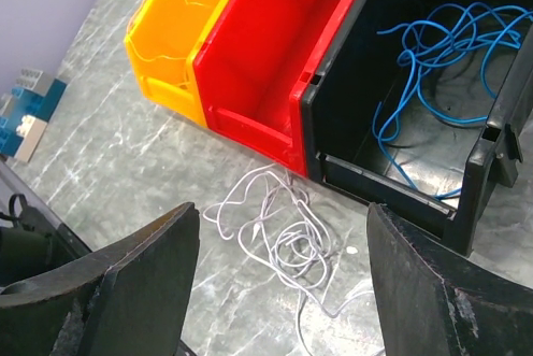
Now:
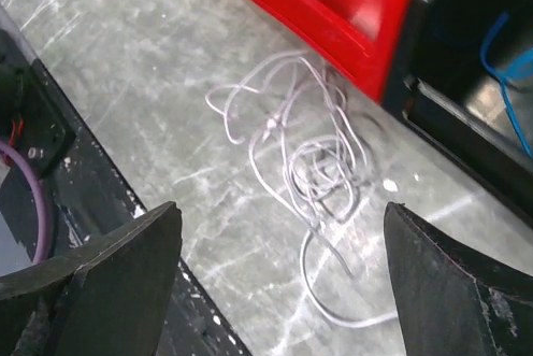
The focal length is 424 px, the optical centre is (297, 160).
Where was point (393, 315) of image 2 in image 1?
[377, 350]
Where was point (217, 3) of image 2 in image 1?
[203, 149]
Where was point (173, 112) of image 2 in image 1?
hidden
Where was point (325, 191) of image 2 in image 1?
[304, 268]
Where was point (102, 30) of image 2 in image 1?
[115, 189]
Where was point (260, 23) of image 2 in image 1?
[237, 156]
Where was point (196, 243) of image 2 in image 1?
[210, 341]
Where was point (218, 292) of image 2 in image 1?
out of view
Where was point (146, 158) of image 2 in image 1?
hidden
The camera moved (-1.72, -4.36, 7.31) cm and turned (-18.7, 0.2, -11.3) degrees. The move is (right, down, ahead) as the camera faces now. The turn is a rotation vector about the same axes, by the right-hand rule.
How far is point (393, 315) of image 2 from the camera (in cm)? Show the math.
Match in image 1: (377, 350)
Lens distortion: small
With the camera's turn undone = (377, 350) rotated by (18.7, -0.2, 11.3) degrees = (346, 212)
Disparity in y = 212 - 315 = -103 px
Pixels from centre = 212 - 160 = 52 px
Depth = (focal length * move down - pixels from centre * move ahead) / disparity = (424 * (-4.36) - 52 * 7.31) / (-103) = (-1848.64 - 380.12) / (-103) = -2228.76 / (-103) = 21.6 cm
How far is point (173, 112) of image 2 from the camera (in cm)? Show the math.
Match in image 1: hidden, so can't triangulate
Depth by eye: about 32.2 cm
